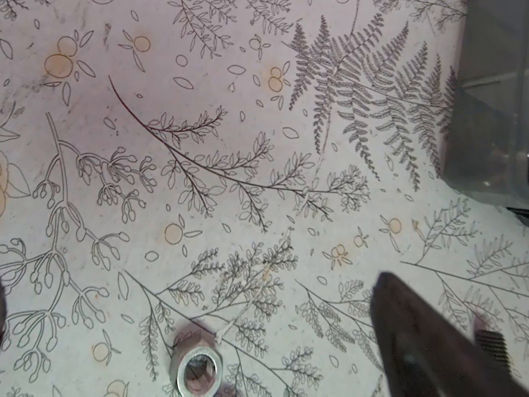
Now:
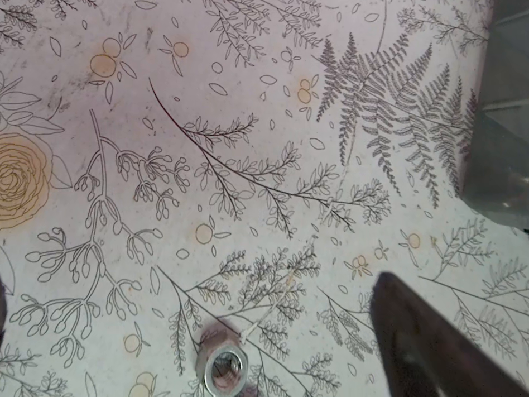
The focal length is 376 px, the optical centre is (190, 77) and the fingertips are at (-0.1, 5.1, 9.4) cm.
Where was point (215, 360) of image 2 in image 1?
[190, 363]
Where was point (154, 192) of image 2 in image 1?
[118, 194]
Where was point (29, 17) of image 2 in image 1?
out of view
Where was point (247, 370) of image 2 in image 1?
[223, 370]
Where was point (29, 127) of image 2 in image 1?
out of view
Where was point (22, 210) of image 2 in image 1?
out of view
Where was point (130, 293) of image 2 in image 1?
[97, 300]
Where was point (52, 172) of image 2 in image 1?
[8, 181]
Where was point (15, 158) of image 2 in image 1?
out of view
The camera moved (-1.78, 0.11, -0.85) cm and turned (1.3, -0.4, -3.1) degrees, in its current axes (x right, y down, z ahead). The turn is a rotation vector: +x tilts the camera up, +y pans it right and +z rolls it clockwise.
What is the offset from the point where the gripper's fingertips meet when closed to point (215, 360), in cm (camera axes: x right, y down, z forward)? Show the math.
Match in image 1: (190, 363)
Lens distortion: small
Without the rotation = (190, 363) rotated by (-1.3, 0.4, 3.1) degrees = (177, 376)
Disparity in x = 177 - 215 = -38 px
Pixels from centre = 177 - 190 = -13 px
Depth = (focal length * move right - pixels from centre * move ahead) / disparity = (376 * (-1.78) - (-13) * (-0.85)) / (-38) = (-669.28 - 11.05) / (-38) = -680.33 / (-38) = 17.9 cm
Right of the camera: about 1.2 cm
Down from the camera: about 12.6 cm
From the fingertips = (right, down, depth) - fingertips = (1.2, 12.6, 17.9) - (-0.1, 5.1, 9.4) = (1.3, 7.5, 8.5) cm
Would the fingertips close on that exact spot? no
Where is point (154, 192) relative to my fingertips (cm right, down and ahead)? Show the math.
Match in image 1: (118, 194)
Lens distortion: small
Without the rotation = (118, 194) rotated by (-1.3, 0.4, 3.1) degrees = (114, 199)
Disparity in x = 114 - 154 = -40 px
Pixels from centre = 114 - 190 = -76 px
Depth = (focal length * move right - pixels from centre * move ahead) / disparity = (376 * (-1.78) - (-76) * (-0.85)) / (-40) = (-669.28 - 64.6) / (-40) = -733.88 / (-40) = 18.3 cm
Right of the camera: about -1.8 cm
Down from the camera: about 5.2 cm
From the fingertips = (right, down, depth) - fingertips = (-1.8, 5.2, 18.3) - (-0.1, 5.1, 9.4) = (-1.7, 0.1, 8.9) cm
Would the fingertips close on that exact spot? no
